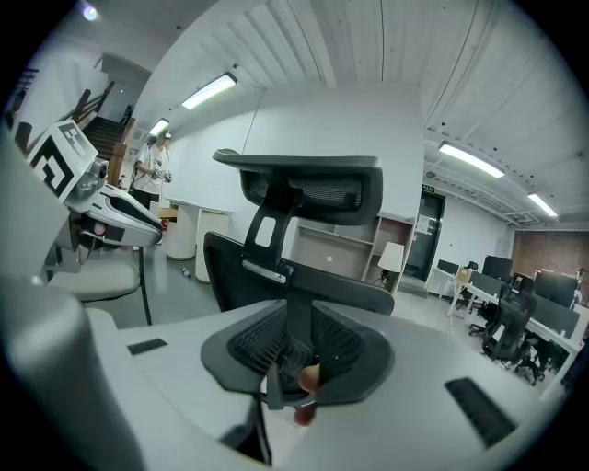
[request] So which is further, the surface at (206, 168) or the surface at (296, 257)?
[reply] The surface at (206, 168)
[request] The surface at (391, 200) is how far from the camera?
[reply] About 97.9 cm
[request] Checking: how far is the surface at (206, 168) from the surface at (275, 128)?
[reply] About 121.7 cm
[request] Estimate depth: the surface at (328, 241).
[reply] About 115.3 cm
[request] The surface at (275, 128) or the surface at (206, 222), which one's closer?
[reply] The surface at (206, 222)
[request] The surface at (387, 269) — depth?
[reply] About 79.6 cm
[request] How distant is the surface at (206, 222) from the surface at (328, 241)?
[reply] About 112.4 cm
